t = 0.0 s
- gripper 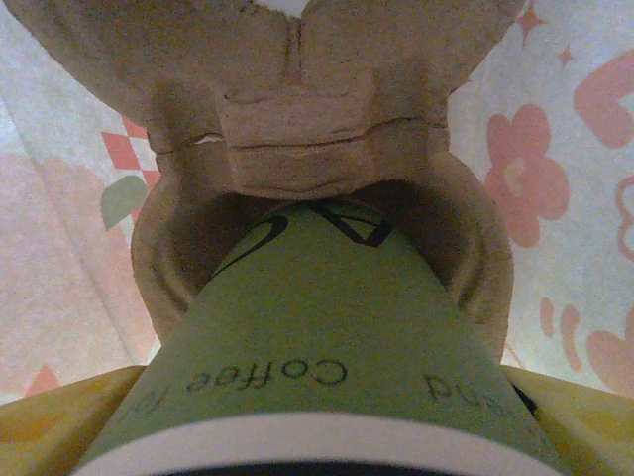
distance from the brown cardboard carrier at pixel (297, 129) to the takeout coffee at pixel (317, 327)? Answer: 0.054 meters
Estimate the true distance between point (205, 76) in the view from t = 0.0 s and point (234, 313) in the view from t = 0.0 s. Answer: 0.057 meters
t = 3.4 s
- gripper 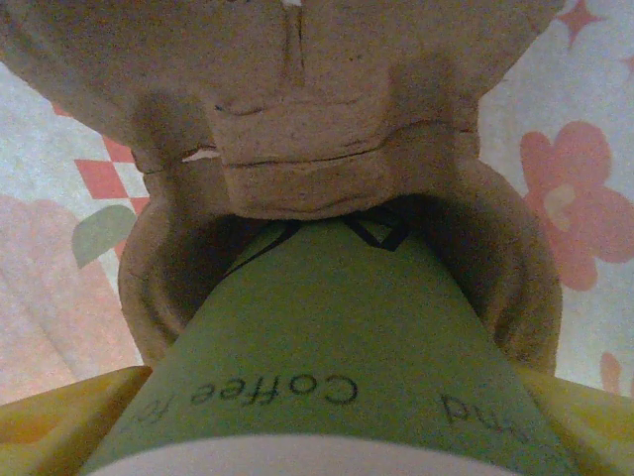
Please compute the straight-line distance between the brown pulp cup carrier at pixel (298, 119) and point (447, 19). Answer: 0.030 meters
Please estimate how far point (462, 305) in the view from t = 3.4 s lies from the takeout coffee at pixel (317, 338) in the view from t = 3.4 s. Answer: 0.034 meters
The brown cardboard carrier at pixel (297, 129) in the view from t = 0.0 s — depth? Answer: 0.096 meters
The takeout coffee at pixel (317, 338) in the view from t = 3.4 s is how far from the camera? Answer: 0.058 meters
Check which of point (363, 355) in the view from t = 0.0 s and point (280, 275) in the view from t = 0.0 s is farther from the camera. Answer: Point (280, 275) in the view from t = 0.0 s
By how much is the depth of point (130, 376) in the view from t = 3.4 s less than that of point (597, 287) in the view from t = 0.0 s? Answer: 0.071 meters
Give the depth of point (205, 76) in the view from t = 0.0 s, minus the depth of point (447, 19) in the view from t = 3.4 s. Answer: 0.027 meters
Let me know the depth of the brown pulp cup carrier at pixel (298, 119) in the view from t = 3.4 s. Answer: 0.072 meters
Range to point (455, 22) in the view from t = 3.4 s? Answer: 0.064 meters
